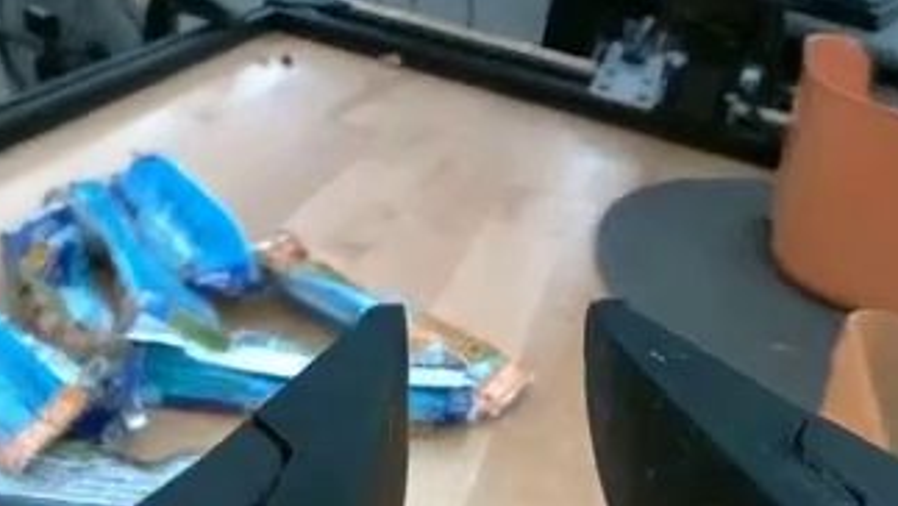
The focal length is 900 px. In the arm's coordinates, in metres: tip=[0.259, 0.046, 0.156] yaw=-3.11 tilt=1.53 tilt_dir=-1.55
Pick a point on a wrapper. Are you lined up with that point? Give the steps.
Wrapper: at (318, 287)
Where the gripper would land if it went straight down: below the picture
Offset right in the picture ≈ -0.022 m
Offset up in the picture ≈ 0.244 m
Picture right, in the arm's axes = (cos(yaw), sin(yaw)) = (cos(-3.11), sin(-3.11)) = (-1.000, -0.032)
Picture up, in the arm's axes = (-sin(yaw), cos(yaw)) = (0.032, -1.000)
Move = offset right × picture right + offset up × picture up = -0.022 × (-1.000, -0.032) + 0.244 × (0.032, -1.000) = (0.030, -0.243) m
New position = tip + move = (0.259, 0.046) + (0.030, -0.243) = (0.289, -0.197) m
Distance to move = √(0.030² + (-0.243)²) = 0.245 m
Lined up (within 0.02 m)? 0.245 ≥ 0.02, so no
